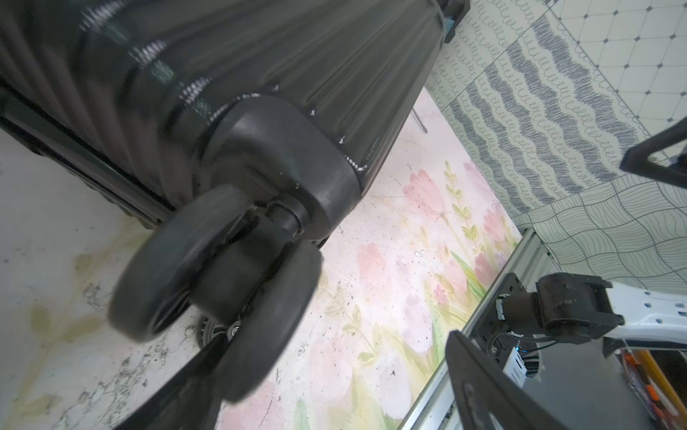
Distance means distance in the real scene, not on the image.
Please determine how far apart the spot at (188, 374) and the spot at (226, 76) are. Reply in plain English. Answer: ~10.4 centimetres
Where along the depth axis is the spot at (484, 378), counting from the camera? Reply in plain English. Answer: The camera is 7.1 centimetres from the spot at (484, 378).
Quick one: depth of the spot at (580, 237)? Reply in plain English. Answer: 60.1 centimetres.
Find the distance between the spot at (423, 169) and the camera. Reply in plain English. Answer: 52.9 centimetres, roughly.
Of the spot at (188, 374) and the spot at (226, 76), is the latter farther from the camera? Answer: yes
